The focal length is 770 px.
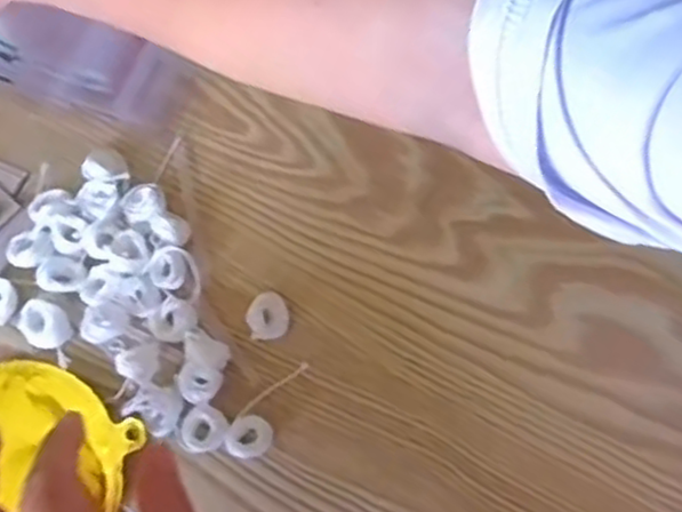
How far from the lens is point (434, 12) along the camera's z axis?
0.821ft

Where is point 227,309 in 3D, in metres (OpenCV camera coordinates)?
(-0.057, 0.027, 0.391)

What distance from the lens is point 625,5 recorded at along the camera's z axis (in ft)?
0.719

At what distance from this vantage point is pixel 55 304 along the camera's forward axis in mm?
391

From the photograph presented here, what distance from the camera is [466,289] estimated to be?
1.247 feet

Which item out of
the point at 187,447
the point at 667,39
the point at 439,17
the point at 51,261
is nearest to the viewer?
the point at 667,39

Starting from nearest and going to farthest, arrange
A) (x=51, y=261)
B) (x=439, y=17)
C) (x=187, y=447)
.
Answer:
(x=439, y=17), (x=187, y=447), (x=51, y=261)

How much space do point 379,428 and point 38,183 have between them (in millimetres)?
223

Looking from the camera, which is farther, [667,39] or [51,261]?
[51,261]

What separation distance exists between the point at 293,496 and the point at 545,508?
11.7 cm

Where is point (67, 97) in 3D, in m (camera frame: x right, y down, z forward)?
(-0.151, -0.088, 0.436)

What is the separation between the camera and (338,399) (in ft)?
1.219

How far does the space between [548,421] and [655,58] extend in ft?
0.648

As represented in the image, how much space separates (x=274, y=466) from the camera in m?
0.367

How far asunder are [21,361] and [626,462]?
0.296 m

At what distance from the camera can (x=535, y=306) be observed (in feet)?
1.220

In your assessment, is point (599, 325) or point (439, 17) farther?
point (599, 325)

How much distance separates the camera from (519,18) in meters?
0.233

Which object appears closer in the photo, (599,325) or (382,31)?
(382,31)

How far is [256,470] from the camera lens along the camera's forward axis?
36.7 centimetres

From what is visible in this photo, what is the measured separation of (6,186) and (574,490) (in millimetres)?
328

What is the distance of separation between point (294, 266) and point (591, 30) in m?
0.210

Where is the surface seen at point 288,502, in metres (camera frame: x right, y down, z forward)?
(-0.024, 0.115, 0.361)
